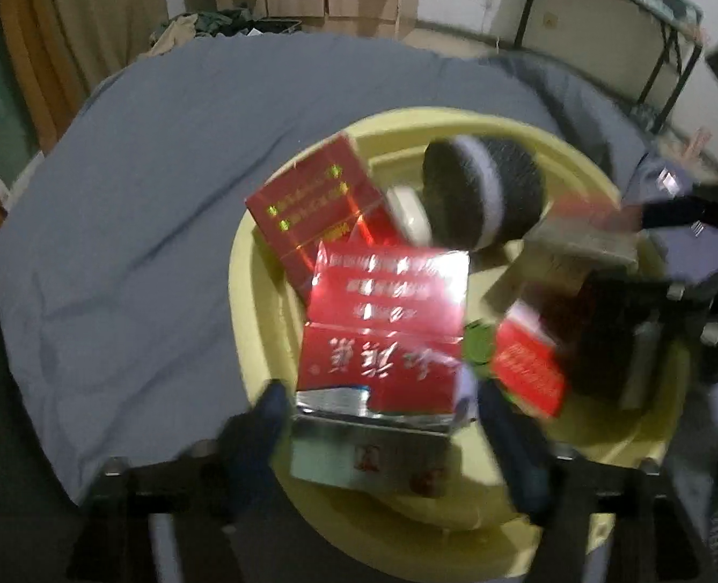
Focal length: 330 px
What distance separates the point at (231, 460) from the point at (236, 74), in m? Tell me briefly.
Somewhere around 0.376 metres.

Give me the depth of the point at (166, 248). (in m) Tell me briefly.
Estimated at 0.186 metres.

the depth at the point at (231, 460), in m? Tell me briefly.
Maybe 0.067 metres.

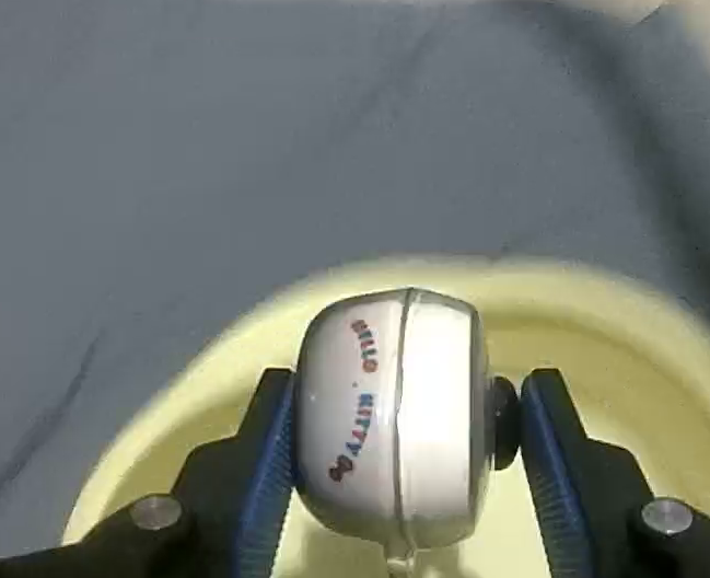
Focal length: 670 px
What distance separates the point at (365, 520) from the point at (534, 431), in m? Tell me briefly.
Somewhere around 0.031 metres.

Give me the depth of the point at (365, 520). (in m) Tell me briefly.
Estimated at 0.104 metres.

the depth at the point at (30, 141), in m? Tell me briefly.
Maybe 0.342 metres.

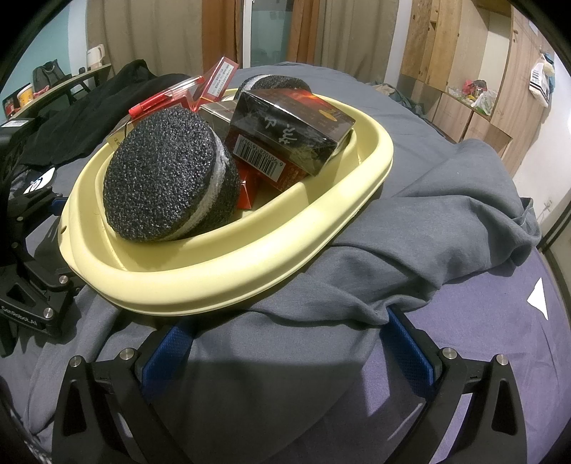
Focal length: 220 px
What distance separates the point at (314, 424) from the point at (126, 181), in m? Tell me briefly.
Somewhere around 0.147 metres.

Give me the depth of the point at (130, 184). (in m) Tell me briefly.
Estimated at 0.083 metres.

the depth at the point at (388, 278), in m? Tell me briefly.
Maybe 0.105 metres.

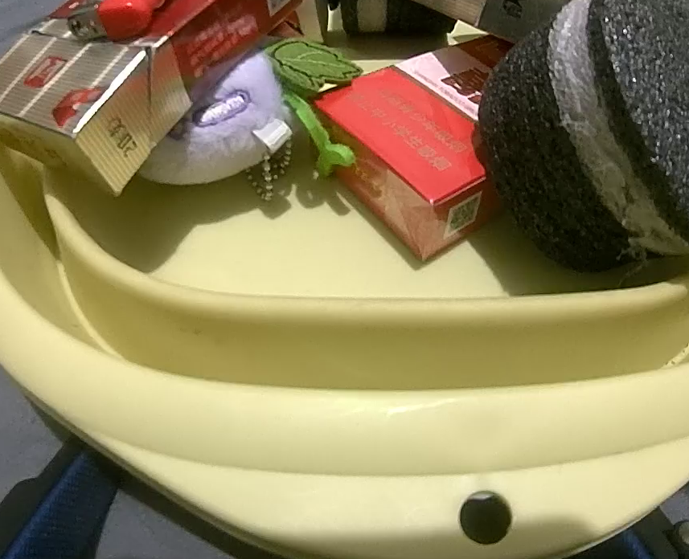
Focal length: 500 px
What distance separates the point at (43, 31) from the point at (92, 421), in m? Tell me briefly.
Somewhere around 0.108 metres.

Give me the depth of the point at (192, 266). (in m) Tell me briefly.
Estimated at 0.122 metres.

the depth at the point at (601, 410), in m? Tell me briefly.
Maybe 0.058 metres.

